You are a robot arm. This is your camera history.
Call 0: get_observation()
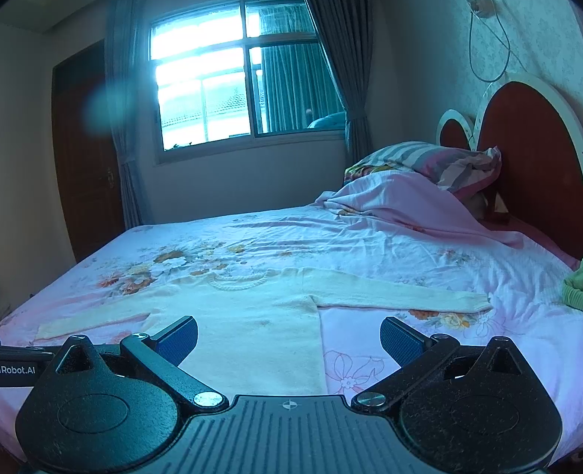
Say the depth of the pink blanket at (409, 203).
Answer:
945 mm
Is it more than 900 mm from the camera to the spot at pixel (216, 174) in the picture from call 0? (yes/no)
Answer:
yes
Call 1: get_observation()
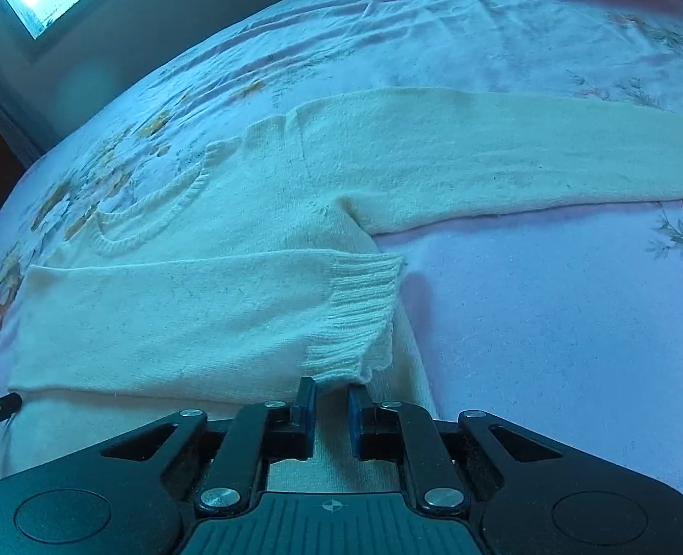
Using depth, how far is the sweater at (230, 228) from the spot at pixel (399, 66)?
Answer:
229 mm
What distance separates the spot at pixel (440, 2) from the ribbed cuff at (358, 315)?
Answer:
495 mm
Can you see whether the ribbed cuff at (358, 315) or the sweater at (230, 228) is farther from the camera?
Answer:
the sweater
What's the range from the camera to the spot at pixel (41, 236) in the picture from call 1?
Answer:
461 mm
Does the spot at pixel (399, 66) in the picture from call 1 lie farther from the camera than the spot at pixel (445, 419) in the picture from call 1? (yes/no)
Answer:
yes
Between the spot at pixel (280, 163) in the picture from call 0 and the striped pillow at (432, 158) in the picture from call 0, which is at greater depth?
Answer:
the spot at pixel (280, 163) in the picture from call 0
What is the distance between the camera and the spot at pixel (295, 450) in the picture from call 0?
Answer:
40 mm
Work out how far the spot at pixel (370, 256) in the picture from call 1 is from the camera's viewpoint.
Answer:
194 mm
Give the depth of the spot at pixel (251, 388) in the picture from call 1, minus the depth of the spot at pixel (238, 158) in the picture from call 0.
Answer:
-2009 mm
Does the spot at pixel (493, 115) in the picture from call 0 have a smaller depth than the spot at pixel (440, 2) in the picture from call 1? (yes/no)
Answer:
no
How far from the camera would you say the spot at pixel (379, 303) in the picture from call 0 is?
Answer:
542 mm
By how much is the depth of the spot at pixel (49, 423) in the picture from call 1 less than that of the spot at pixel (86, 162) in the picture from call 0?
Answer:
1872 mm
